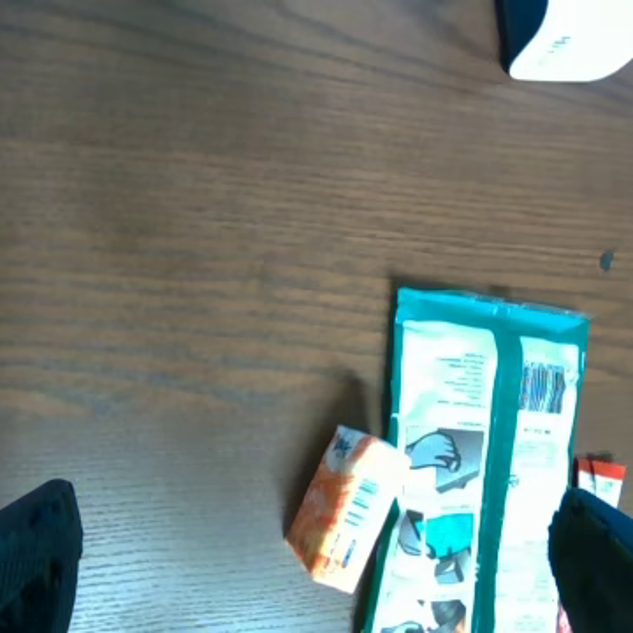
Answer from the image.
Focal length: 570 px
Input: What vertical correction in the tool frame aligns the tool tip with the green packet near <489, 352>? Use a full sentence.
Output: The TCP, moving up or down in gripper coordinates to center on the green packet near <489, 352>, needs to go 9.8 cm down.
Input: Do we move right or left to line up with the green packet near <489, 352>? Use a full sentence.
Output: The lateral correction needed for the green packet near <489, 352> is to the right.
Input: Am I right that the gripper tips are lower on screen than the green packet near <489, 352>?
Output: Yes.
